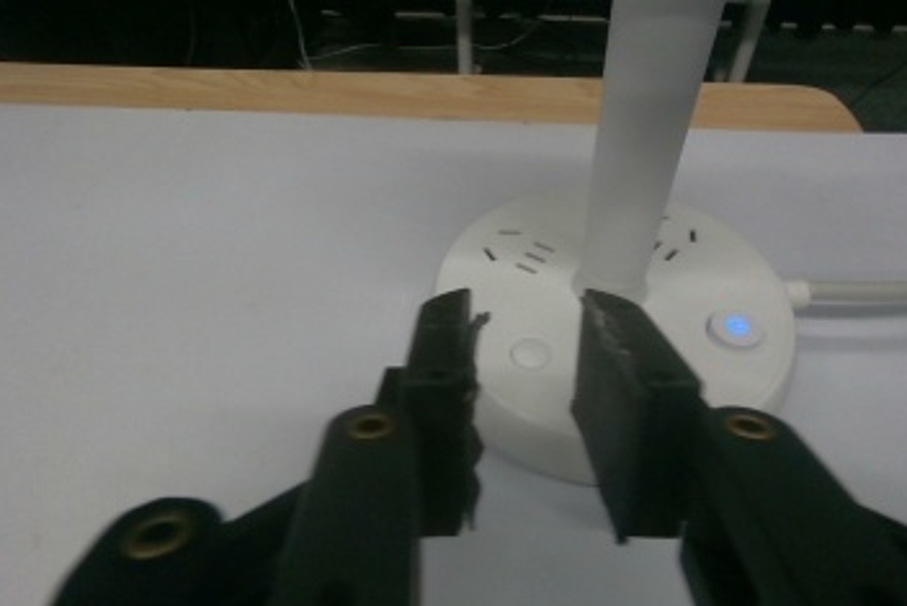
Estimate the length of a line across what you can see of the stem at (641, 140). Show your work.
Physical size ≈ 2.1 cm
Edge pixels: (599, 129), (681, 152)
Size in the image = √((681 - 599)² + (152 - 129)²) = 85 px
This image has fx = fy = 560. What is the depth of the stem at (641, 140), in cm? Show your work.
Depth = focal length × physical size / size in the image = 560 × 2.1 / 85 = 13.8 cm
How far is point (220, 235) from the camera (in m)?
0.255
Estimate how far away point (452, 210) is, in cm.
26.5
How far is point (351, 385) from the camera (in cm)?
19.7
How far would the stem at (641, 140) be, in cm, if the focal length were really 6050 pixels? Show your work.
Depth = focal length × physical size / size in the image = 6050 × 2.1 / 85 = 149.5 cm
